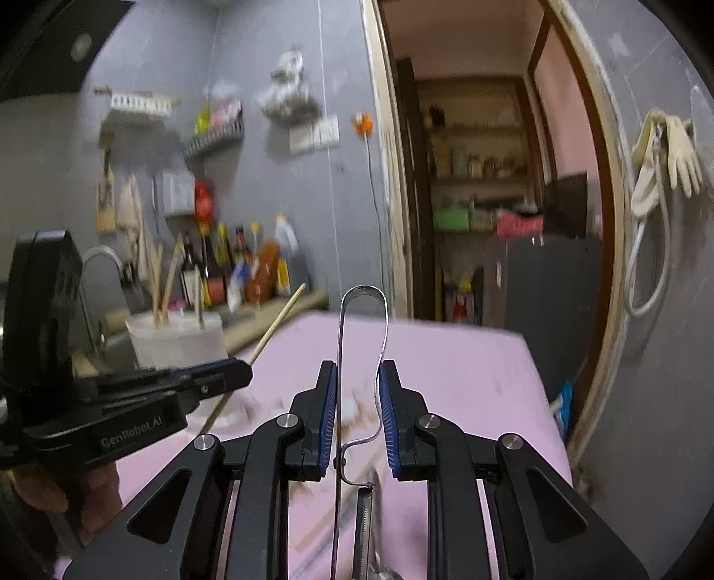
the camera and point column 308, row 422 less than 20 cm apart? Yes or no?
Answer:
Yes.
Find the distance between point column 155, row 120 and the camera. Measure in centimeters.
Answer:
About 62 cm.
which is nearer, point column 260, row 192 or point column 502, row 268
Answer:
Point column 260, row 192.
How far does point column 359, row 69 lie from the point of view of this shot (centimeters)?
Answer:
About 63 cm.
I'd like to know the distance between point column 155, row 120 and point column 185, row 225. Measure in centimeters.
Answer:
About 44 cm.
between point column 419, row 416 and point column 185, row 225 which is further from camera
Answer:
Point column 185, row 225.
